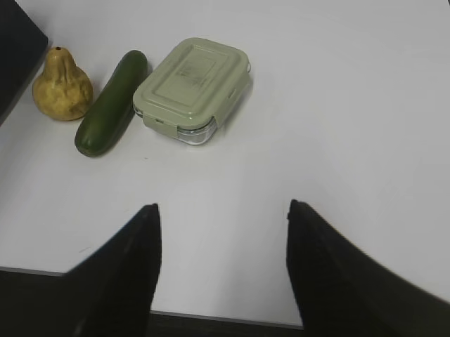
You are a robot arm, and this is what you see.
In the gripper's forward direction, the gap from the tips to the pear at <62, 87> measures 12 in.
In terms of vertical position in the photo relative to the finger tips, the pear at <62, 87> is further up.
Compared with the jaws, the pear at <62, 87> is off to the left.
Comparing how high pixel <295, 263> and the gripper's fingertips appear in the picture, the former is lower.
